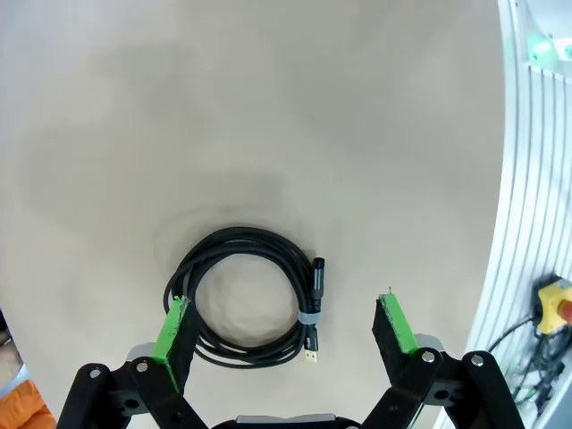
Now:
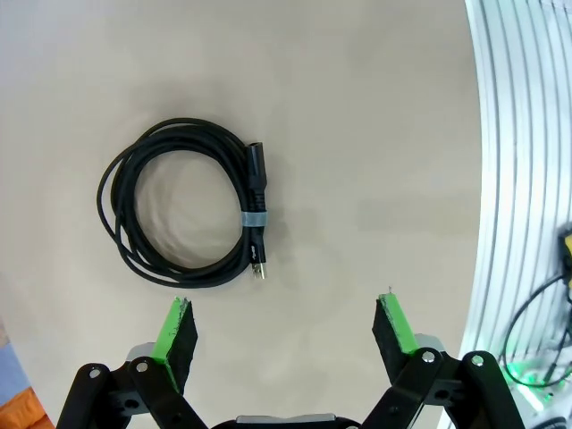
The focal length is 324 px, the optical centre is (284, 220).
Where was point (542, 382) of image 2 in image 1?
hidden
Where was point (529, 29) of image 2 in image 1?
[539, 107]
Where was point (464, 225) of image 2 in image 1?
[466, 311]
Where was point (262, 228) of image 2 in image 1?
[316, 324]
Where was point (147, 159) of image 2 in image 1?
[210, 260]
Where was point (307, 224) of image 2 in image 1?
[348, 315]
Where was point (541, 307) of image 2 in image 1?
[511, 343]
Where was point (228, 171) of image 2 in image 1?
[290, 278]
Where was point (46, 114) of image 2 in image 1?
[81, 190]
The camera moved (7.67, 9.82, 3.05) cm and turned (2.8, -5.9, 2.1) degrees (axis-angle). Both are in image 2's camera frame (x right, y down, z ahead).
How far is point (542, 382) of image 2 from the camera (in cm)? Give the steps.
Match in image 1: hidden, so can't triangulate
Estimated depth: about 37.9 cm
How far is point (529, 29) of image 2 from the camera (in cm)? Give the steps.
Match in image 1: (539, 107)
Lens distortion: too large to triangulate
Estimated depth: about 30.5 cm
